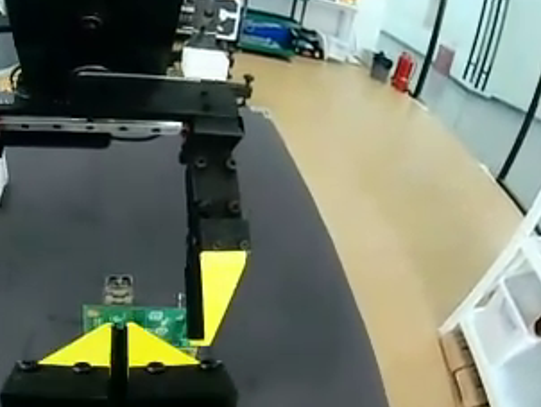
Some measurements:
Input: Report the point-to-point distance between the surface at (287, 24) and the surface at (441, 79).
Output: Approximately 1.88 m.
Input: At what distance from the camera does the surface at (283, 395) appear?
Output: It's about 0.32 m away.
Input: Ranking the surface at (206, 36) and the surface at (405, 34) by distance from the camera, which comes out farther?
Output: The surface at (405, 34) is more distant.
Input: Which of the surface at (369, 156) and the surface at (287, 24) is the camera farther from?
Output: The surface at (287, 24) is the more distant one.
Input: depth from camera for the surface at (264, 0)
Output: 3.75 m or so.
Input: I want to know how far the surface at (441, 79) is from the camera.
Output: The depth is 3.91 m.
